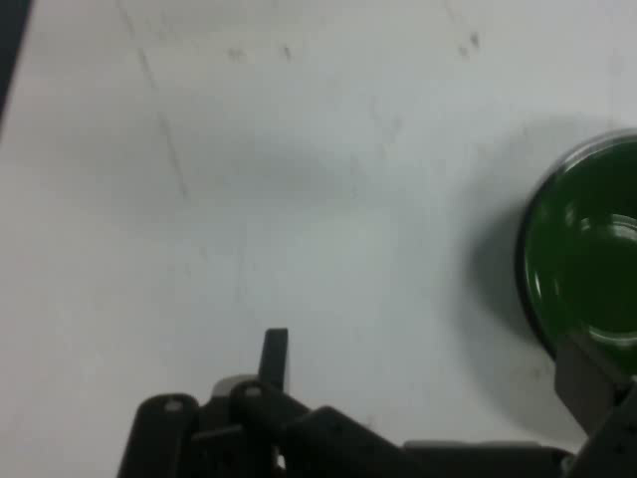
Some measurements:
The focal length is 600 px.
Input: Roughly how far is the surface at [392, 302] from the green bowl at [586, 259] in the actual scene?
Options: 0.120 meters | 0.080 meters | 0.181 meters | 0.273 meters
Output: 0.120 meters
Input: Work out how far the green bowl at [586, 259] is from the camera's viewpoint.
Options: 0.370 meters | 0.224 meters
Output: 0.370 meters
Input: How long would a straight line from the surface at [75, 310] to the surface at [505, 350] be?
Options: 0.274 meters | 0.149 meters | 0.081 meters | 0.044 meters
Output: 0.274 meters
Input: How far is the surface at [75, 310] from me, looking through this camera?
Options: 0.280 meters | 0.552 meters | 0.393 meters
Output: 0.393 meters
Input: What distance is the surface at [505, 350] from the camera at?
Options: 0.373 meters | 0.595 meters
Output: 0.373 meters
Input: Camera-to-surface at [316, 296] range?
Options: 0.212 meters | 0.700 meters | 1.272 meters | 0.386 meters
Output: 0.386 meters
